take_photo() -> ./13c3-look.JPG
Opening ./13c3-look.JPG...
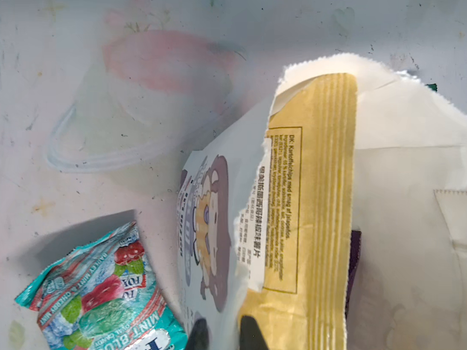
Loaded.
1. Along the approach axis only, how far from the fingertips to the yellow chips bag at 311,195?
Roughly 0.046 meters.
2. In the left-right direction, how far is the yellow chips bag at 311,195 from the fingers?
Right: 0.041 meters.
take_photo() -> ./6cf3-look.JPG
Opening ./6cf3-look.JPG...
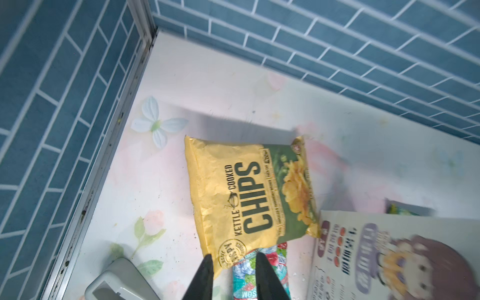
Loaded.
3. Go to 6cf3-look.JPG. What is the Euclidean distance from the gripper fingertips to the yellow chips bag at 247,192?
Roughly 0.193 meters.
